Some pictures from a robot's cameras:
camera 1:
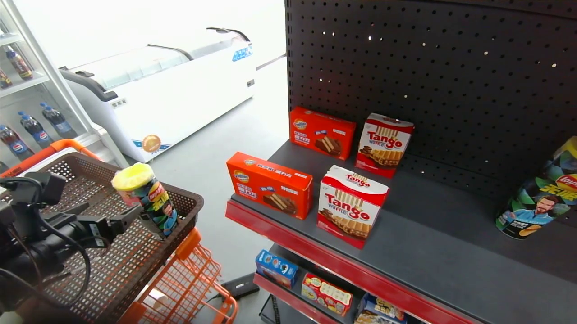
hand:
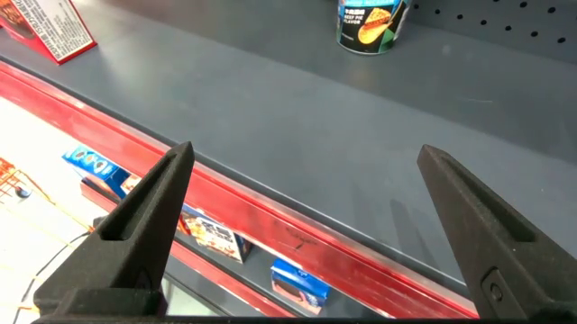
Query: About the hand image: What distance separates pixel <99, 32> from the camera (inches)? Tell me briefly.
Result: 14.4 inches from the camera.
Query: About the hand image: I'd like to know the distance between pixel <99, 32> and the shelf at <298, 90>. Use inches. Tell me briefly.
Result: 10.7 inches or so.
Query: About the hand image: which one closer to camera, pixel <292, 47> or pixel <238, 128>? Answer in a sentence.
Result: The nearer one is pixel <238, 128>.
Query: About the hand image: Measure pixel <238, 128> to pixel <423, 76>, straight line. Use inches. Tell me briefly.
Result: Just about 7.9 inches.
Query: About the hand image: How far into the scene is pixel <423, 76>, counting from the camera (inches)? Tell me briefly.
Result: Depth: 12.2 inches.
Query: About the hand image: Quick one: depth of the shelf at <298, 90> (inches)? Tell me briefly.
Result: Approximately 11.6 inches.
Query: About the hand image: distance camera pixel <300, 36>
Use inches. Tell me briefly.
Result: 14.1 inches.
